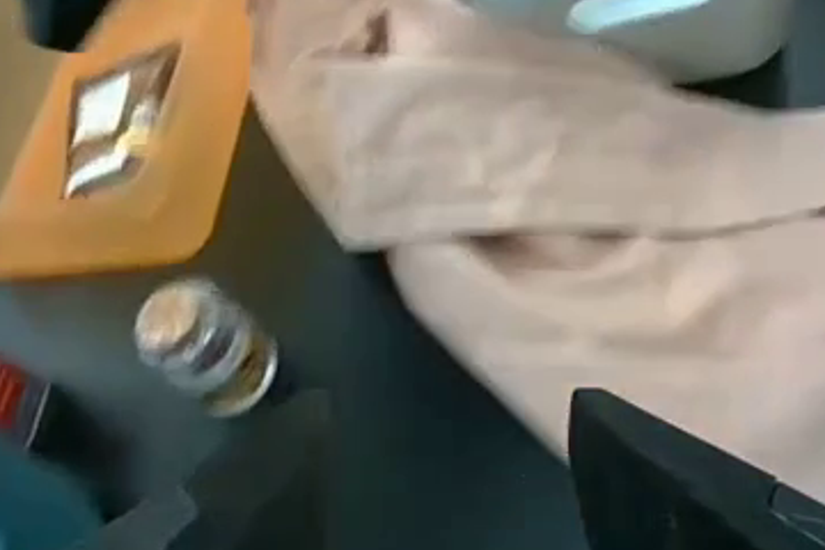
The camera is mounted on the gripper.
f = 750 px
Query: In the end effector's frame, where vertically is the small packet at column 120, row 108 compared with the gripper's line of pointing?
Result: 4 millimetres up
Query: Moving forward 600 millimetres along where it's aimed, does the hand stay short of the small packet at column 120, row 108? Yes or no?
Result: No
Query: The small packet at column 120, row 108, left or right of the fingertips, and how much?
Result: 175 millimetres left
